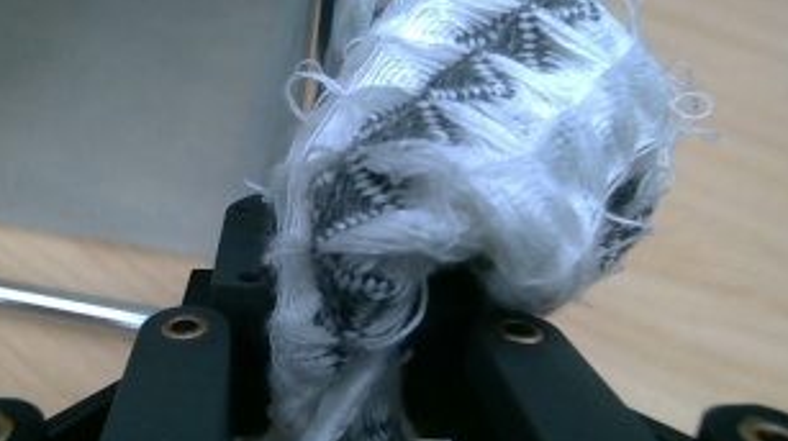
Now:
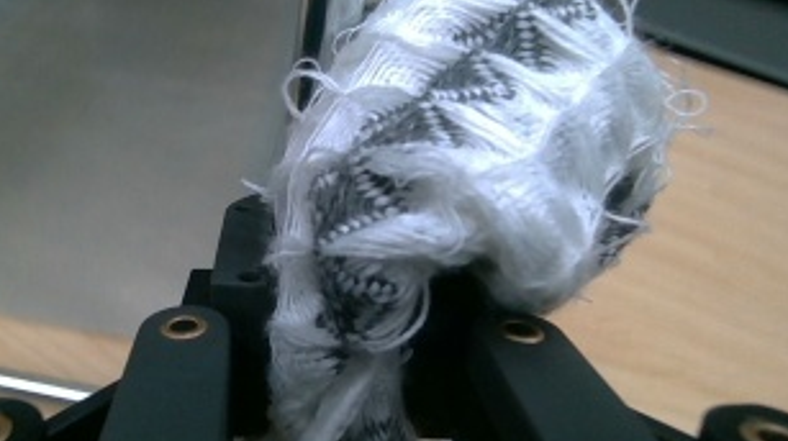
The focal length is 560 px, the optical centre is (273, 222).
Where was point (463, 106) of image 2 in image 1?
moved
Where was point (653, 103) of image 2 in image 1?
moved
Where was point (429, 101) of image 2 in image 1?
moved
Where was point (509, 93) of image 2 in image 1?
moved
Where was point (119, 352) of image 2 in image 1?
[119, 263]
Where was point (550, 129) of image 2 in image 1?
moved
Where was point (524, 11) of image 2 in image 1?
moved
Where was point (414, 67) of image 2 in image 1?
moved
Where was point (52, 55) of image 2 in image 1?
out of view
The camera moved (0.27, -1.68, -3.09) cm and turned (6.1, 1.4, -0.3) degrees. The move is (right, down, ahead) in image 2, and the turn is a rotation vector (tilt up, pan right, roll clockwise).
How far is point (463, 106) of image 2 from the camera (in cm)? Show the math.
In image 1: it moved, so can't triangulate
Depth by eye ~ 6.9 cm
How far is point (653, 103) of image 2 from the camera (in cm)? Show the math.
In image 1: it moved, so can't triangulate
Depth by eye ~ 7.8 cm
